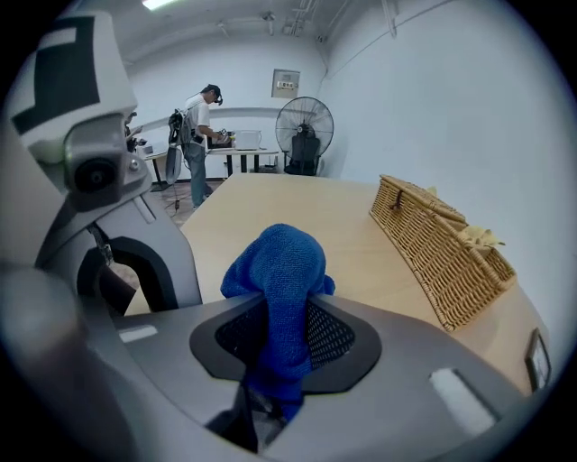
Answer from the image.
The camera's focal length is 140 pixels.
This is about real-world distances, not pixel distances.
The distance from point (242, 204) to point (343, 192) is 12.7 inches.
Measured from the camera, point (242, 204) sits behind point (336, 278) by 5.7 inches.
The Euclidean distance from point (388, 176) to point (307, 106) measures 75.0 inches.
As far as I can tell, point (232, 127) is 82.6 inches from the camera.
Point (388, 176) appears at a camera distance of 10.3 inches.
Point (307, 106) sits 57.0 inches from the camera.
